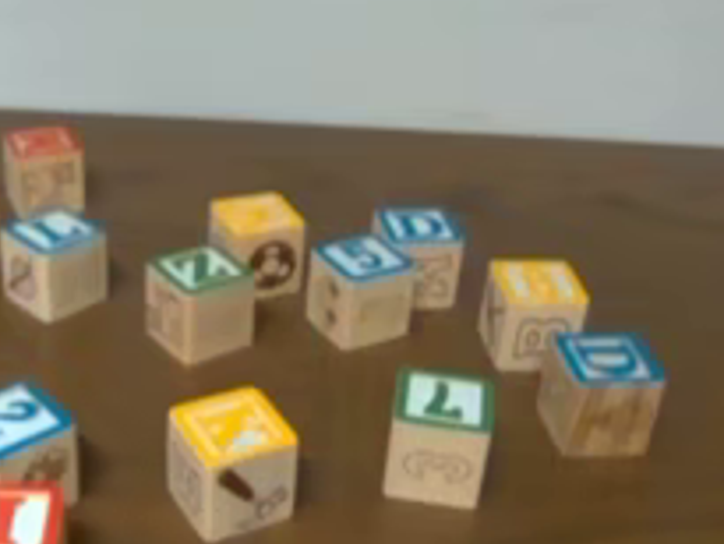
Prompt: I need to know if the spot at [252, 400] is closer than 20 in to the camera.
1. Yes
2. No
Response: 1. Yes

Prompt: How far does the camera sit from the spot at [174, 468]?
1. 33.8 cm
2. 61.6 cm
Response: 1. 33.8 cm

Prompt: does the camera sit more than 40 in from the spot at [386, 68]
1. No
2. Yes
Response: 1. No

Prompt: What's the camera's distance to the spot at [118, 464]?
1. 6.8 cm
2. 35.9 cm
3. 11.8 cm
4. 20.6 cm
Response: 2. 35.9 cm

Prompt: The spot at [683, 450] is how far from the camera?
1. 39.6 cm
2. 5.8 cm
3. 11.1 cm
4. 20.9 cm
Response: 1. 39.6 cm

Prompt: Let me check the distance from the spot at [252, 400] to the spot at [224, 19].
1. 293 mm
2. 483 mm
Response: 1. 293 mm

